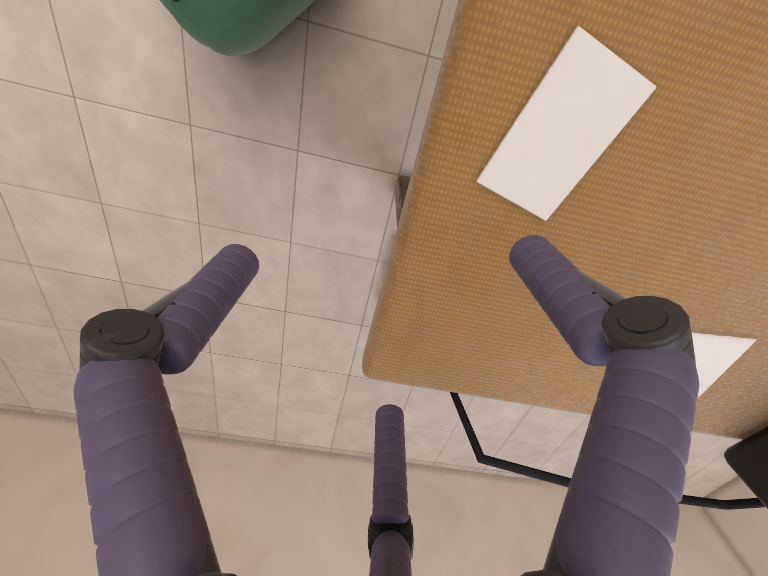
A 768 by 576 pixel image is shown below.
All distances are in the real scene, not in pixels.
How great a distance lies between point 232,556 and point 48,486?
919 millimetres

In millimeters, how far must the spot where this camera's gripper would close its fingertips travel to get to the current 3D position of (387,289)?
226

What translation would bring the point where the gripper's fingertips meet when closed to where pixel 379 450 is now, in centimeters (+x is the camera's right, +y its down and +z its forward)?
(-0.3, 5.7, 1.0)

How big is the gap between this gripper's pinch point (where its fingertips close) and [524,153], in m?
0.220

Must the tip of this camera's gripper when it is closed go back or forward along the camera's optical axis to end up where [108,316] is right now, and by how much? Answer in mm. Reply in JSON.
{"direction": "back", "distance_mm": 62}

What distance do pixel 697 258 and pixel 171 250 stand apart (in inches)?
55.23

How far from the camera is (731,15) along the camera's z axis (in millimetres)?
222

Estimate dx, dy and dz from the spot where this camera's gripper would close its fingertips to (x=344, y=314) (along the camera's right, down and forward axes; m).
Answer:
(-0.165, 0.098, 1.218)

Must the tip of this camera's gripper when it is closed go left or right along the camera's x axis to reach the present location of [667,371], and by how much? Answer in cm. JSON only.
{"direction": "right", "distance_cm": 4.9}

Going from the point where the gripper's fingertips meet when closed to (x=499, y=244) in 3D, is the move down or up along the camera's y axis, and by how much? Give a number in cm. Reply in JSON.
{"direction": "up", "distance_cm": 5.5}

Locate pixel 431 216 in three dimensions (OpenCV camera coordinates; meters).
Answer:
(0.045, -0.067, 0.303)

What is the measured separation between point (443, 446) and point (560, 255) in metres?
2.026

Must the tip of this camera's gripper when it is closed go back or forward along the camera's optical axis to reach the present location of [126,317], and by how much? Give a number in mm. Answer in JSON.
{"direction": "back", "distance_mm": 61}

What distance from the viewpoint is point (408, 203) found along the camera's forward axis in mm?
306

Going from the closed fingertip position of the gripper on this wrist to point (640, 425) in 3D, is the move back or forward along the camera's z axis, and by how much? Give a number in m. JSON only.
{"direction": "back", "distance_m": 0.077}

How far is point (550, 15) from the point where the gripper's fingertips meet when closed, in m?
0.249

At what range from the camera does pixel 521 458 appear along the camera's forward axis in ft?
6.343

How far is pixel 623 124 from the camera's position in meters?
0.256

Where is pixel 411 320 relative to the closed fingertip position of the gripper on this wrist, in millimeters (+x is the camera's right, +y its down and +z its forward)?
(31, 25, 242)

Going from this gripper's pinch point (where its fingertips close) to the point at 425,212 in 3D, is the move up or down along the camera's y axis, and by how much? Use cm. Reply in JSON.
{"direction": "up", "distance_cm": 8.3}
